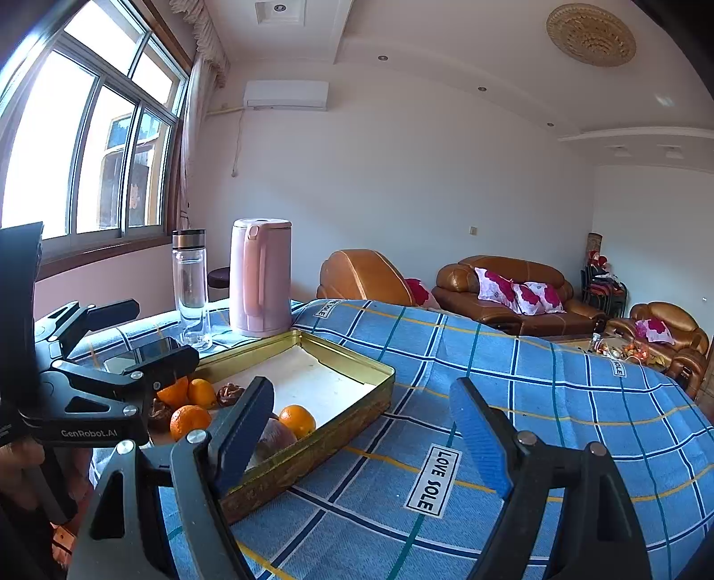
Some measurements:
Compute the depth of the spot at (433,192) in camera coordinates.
The camera is 101.9 inches from the spot at (433,192).
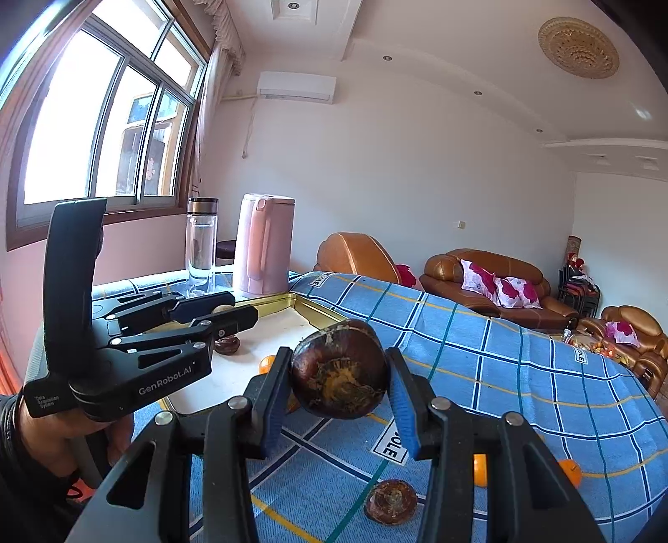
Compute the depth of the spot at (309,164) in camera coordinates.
The camera is 93.4 inches from the spot at (309,164).
